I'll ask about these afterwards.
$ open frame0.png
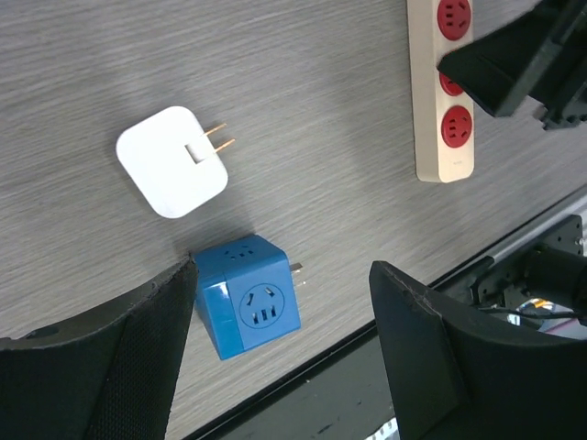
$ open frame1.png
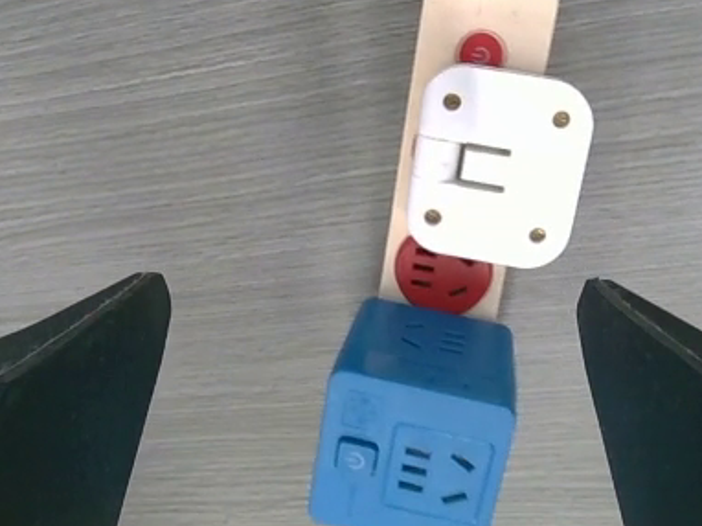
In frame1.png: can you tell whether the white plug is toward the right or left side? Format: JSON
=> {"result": "right"}
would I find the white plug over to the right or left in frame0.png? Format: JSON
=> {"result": "left"}
